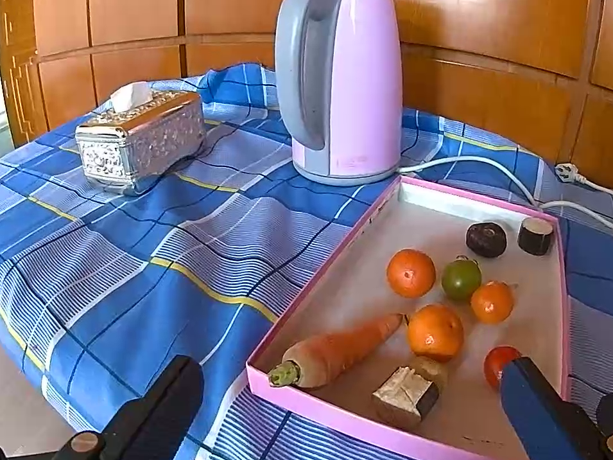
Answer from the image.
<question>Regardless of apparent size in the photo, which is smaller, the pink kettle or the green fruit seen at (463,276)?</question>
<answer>The green fruit</answer>
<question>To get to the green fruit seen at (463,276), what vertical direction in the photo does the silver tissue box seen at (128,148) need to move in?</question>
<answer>Down</answer>
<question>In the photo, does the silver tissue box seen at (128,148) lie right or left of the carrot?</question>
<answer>Left</answer>
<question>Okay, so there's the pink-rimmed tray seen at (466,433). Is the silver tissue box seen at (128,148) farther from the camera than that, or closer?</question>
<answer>Farther</answer>
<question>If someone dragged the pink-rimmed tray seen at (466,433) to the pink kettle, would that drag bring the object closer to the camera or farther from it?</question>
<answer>Farther</answer>
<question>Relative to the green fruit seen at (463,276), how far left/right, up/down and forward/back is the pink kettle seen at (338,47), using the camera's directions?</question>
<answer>Left by 10.2 cm; up by 23.8 cm; forward by 8.3 cm</answer>
